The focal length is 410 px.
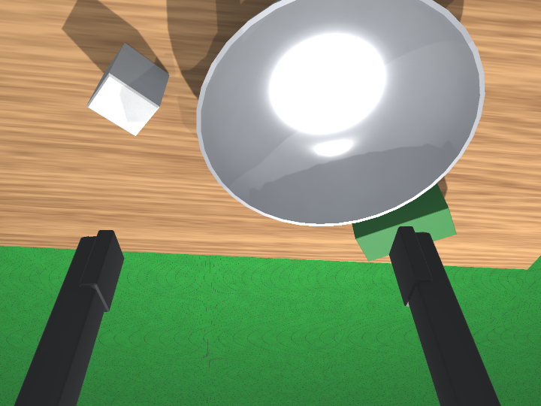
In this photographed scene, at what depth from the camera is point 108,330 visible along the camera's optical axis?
7.730 feet

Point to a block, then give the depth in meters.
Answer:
(129,90), 0.268 meters

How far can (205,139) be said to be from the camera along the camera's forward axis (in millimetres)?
286

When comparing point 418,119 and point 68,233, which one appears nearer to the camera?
point 418,119

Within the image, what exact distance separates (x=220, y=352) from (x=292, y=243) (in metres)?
2.347

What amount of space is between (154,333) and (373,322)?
128.7 cm

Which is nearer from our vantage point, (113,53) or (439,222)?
(113,53)

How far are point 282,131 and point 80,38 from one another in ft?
0.543

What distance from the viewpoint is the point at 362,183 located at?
1.159 ft

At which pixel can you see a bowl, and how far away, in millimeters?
(340, 107), 331 millimeters

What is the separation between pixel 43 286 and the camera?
2024mm

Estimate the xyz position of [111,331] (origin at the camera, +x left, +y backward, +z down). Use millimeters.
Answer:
(926, -2363, 746)

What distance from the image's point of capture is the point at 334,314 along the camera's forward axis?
7.529 ft

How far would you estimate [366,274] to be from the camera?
6.637 feet

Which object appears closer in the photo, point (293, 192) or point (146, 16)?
point (146, 16)

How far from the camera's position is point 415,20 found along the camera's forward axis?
25.8 centimetres

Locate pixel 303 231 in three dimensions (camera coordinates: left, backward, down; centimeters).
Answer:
(-3.7, -44.6, 3.1)

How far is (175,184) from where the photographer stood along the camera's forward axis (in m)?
0.392

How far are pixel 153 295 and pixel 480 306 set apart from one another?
5.883ft
